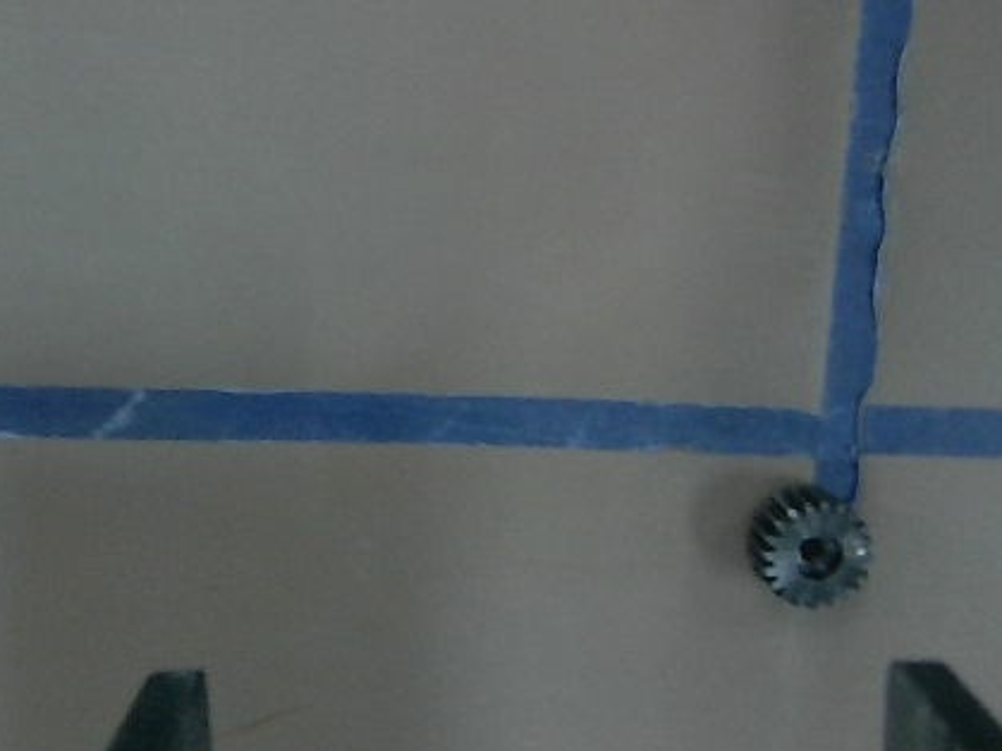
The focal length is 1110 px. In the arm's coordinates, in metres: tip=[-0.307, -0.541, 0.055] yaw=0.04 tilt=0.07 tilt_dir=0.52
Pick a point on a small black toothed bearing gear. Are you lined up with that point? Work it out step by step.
Small black toothed bearing gear: at (811, 544)
Where the gripper would land: (500, 558)
Gap right in the image ≈ 0.060 m
Gap up in the image ≈ 0.002 m
Image right, in the arm's axes = (cos(yaw), sin(yaw)) = (cos(0.04), sin(0.04)) = (0.999, 0.040)
Image up, in the arm's axes = (-sin(yaw), cos(yaw)) = (-0.040, 0.999)
Move = gap right × image right + gap up × image up = 0.060 × (0.999, 0.040) + 0.002 × (-0.040, 0.999) = (0.060, 0.004) m
New position = tip + move = (-0.307, -0.541) + (0.060, 0.004) = (-0.247, -0.537) m
Length of the move = √(0.060² + 0.004²) = 0.060 m
Lined up (within 0.02 m)? 0.060 ≥ 0.02, so no
